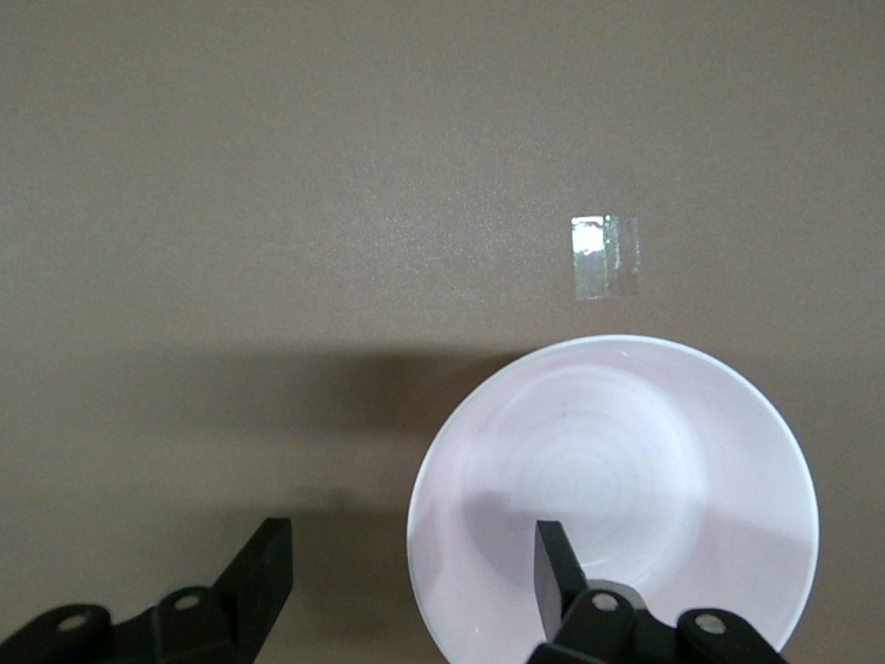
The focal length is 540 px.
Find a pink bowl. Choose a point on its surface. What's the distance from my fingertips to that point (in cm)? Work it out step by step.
Where the fingertips would meet: pixel (413, 540), depth ≈ 16.4 cm
Pink bowl: pixel (622, 472), depth ≈ 19.3 cm
Forward = object depth − fingertip depth = 19.3 − 16.4 = 2.9 cm
Right of the fingertips ≈ 7.4 cm
Down from the fingertips ≈ -1.4 cm
Distance = √(forward² + right² + down²) = √(2.9² + 7.4² + (-1.4)²) = 8.1 cm
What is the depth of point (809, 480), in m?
0.156
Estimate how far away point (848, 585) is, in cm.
20.1
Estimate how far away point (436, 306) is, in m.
0.190
